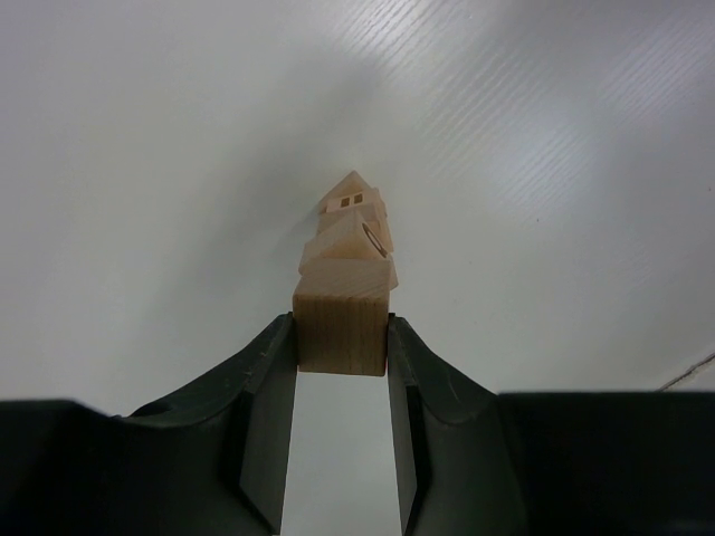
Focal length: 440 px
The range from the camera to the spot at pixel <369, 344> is 0.15 m.
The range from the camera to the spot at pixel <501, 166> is 0.27 m.
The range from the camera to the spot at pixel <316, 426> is 0.36 m.
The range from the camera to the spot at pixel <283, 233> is 0.29 m.
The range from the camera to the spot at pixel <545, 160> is 0.27 m.
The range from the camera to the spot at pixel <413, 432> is 0.08 m.
